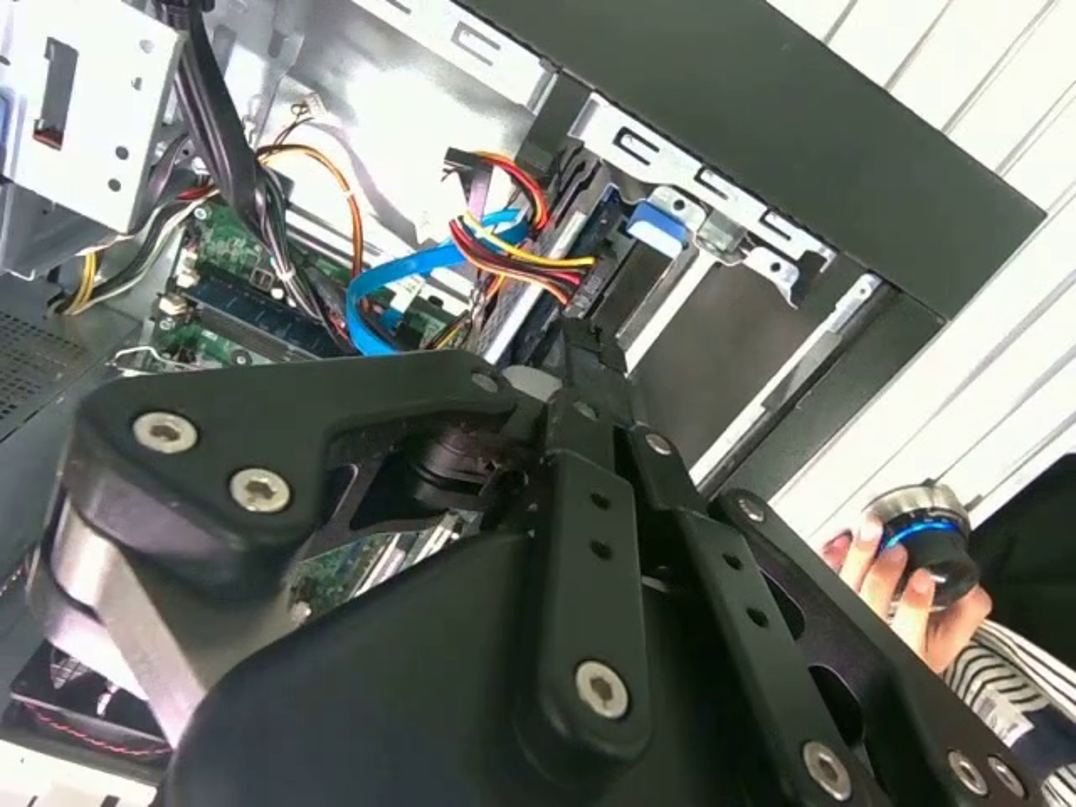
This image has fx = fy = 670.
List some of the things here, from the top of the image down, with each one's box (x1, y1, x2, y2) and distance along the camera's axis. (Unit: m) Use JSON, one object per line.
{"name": "green circuit board", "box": [193, 202, 350, 291], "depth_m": 0.346}
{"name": "green circuit board", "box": [153, 323, 269, 368], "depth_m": 0.377}

